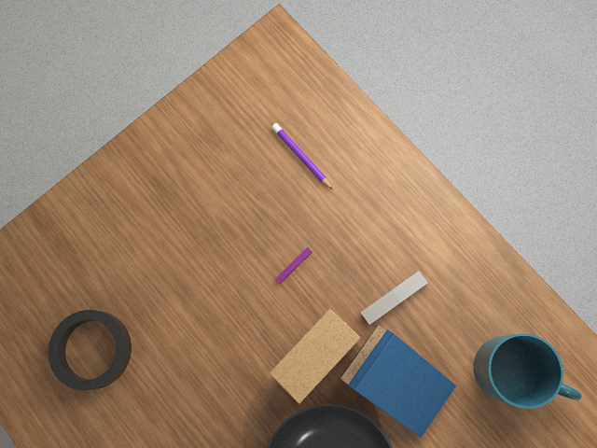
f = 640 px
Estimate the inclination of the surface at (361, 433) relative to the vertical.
54 deg
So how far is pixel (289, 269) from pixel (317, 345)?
16.5 centimeters
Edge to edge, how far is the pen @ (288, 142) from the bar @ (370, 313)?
15.4 centimeters
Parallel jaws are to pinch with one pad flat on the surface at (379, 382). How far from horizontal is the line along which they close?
50 deg
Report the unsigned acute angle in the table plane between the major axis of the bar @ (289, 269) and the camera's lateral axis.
45 deg
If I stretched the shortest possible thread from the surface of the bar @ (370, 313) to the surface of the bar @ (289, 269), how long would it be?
10.0 centimeters
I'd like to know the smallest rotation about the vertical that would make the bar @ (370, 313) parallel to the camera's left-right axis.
35 deg
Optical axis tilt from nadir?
12 deg
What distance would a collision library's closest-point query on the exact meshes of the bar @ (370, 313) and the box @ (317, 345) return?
2.4 centimeters
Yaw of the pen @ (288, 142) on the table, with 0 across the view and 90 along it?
49 deg
